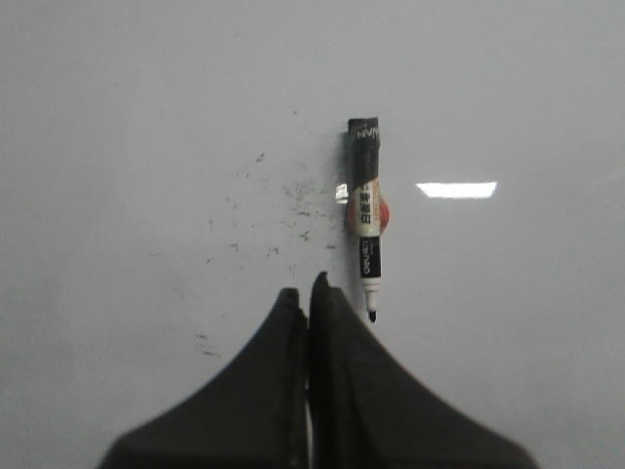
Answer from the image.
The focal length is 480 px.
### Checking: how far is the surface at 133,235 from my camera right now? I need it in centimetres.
33.6 centimetres

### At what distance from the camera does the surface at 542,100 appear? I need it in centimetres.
34.7 centimetres

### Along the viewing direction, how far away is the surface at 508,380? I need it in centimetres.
34.5 centimetres

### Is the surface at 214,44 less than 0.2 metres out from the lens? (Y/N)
N

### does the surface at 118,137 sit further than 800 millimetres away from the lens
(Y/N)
N

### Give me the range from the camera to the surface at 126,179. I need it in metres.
0.336 metres

